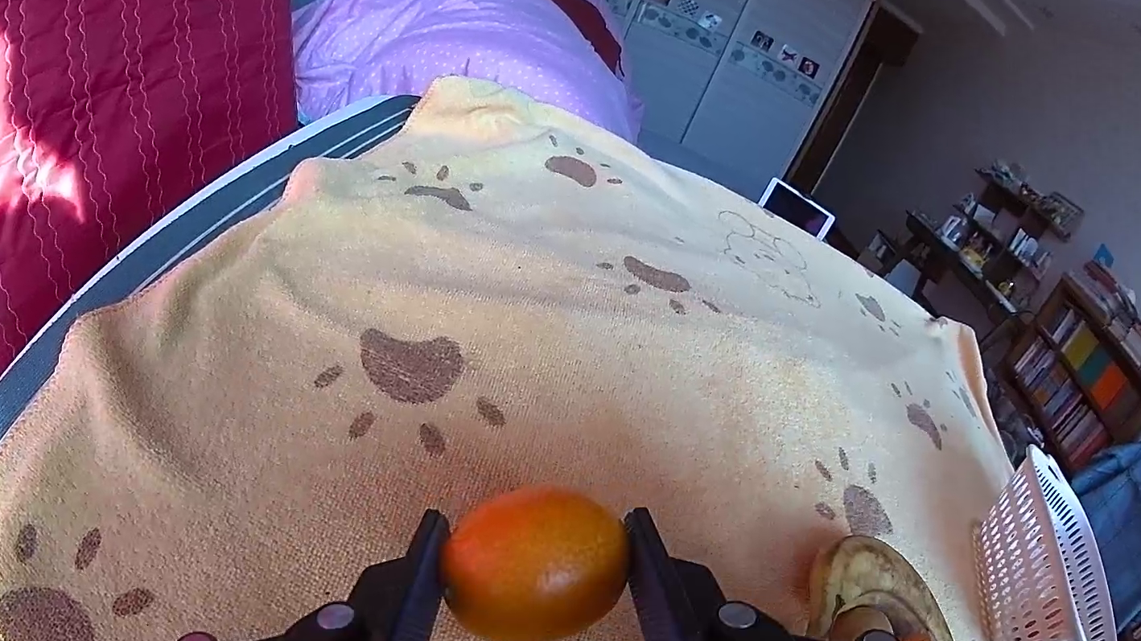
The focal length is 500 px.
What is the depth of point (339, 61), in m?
0.891
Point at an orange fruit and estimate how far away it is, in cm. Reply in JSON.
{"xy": [538, 559], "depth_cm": 9.8}
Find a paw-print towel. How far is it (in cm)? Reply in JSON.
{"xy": [498, 301], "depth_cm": 22.5}
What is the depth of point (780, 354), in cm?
26.6
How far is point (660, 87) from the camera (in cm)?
301.5
